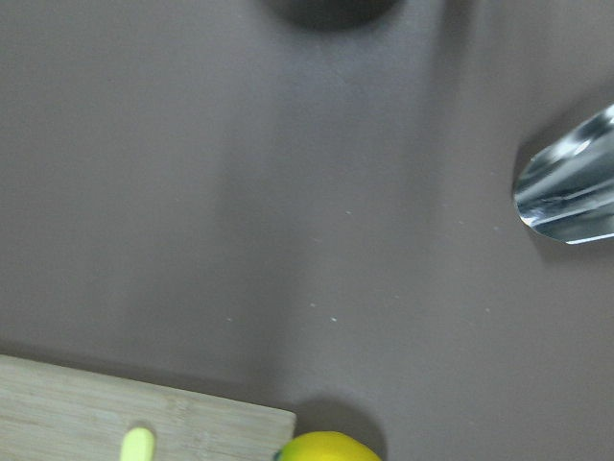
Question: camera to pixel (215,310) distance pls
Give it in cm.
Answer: 34.2 cm

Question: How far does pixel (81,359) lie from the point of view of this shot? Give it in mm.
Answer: 340 mm

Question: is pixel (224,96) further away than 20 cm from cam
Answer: Yes

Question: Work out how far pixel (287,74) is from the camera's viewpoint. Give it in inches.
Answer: 13.7 in

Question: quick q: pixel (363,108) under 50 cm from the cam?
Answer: Yes

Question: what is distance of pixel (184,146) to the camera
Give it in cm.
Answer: 34.4 cm

